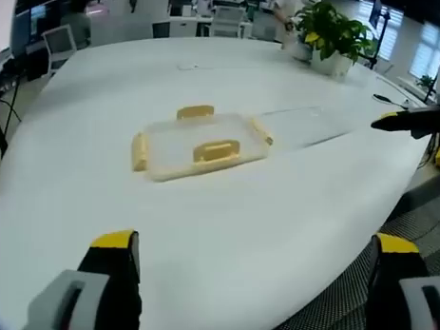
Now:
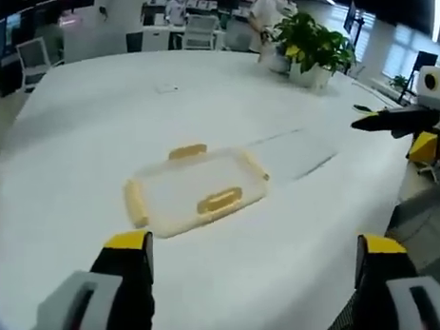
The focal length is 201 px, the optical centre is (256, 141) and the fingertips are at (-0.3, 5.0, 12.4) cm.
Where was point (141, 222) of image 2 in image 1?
[139, 164]
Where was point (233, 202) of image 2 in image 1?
[230, 155]
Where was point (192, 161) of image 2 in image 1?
[199, 122]
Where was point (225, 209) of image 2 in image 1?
[222, 161]
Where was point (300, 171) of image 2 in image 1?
[308, 141]
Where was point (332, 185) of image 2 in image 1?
[339, 159]
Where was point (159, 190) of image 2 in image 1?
[163, 143]
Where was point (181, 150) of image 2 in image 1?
[188, 109]
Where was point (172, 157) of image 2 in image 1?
[180, 116]
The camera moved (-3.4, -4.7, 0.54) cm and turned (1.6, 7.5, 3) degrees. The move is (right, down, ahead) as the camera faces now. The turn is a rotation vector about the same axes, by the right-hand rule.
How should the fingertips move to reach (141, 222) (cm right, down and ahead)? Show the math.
In image 1: (139, 164)
Lens distortion: too large to triangulate
Depth by eye ≈ 18.5 cm
Right of the camera ≈ -12.9 cm
Down from the camera ≈ 9.0 cm
Offset = (right, down, depth) - fingertips = (-12.9, 9.0, 18.5) - (-0.3, 5.0, 12.4) = (-12.6, 4.0, 6.1) cm
Between the fingers? no
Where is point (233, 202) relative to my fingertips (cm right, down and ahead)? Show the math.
In image 1: (230, 155)
Lens distortion: small
Without the rotation = (230, 155) rotated by (-1.6, -7.5, -3) degrees = (203, 163)
Shift in y = 163 - 202 = -39 px
Pixels from centre = 163 - 141 = 22 px
Depth = (focal length · move down - pixels from centre · move ahead) / shift = (201 · (-4.7) - 22 · 0.54) / (-39) = (-944.7 - 11.88) / (-39) = -956.58 / (-39) = 24.5 cm
Right of the camera ≈ -3.0 cm
Down from the camera ≈ 7.6 cm
Offset = (right, down, depth) - fingertips = (-3.0, 7.6, 24.5) - (-0.3, 5.0, 12.4) = (-2.7, 2.6, 12.1) cm
Between the fingers? no
